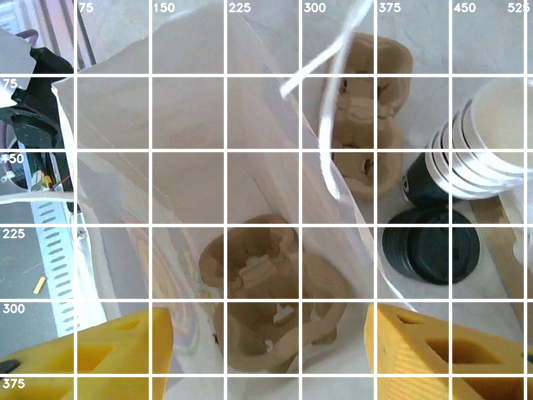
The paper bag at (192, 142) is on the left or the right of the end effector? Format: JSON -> {"estimate": "left"}
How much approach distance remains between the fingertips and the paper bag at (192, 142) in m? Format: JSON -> {"estimate_m": 0.233}
